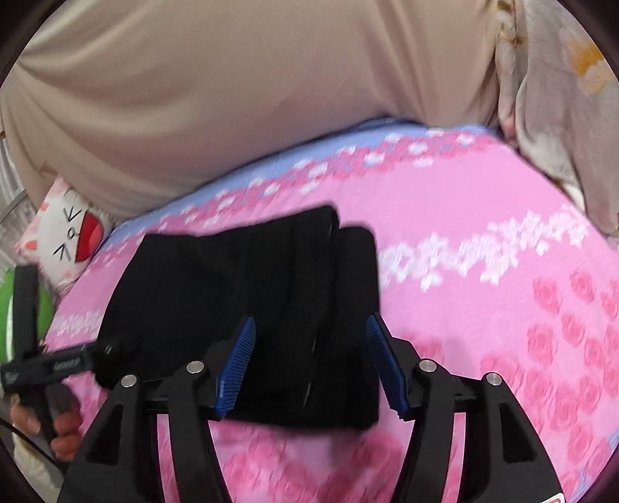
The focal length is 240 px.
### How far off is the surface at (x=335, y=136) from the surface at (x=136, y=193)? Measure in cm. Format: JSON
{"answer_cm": 57.3}

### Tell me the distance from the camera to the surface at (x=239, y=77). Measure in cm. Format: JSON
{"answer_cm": 31.7}

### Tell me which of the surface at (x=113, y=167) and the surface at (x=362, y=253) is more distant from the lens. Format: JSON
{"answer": "surface at (x=113, y=167)"}

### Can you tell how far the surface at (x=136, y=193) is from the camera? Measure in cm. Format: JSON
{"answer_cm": 54.4}

